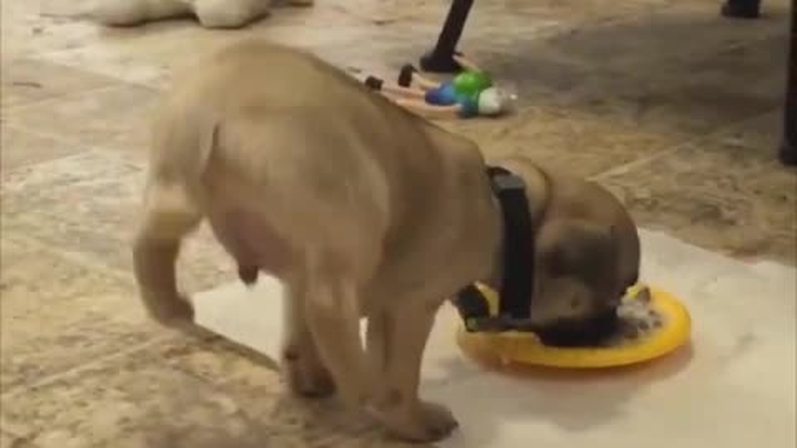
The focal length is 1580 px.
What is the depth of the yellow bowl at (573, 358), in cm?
163.0
